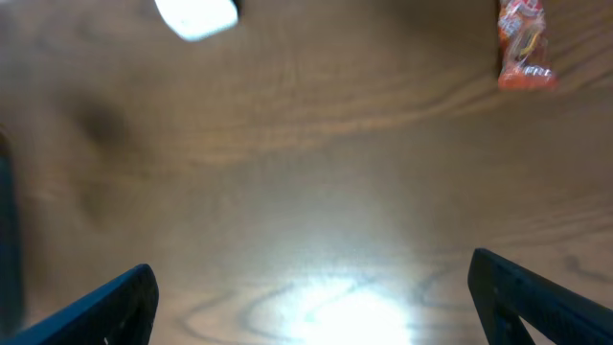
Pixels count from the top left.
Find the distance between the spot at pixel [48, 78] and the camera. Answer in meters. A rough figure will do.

Somewhere near 0.49 m.

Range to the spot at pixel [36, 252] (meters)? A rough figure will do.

Its depth is about 0.50 m.

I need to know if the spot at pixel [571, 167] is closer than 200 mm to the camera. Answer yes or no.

no

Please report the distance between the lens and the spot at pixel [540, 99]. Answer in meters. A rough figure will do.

Looks like 0.35 m.

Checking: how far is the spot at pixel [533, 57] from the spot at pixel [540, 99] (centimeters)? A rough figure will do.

Just about 5 cm.

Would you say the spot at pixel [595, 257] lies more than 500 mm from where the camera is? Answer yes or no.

no

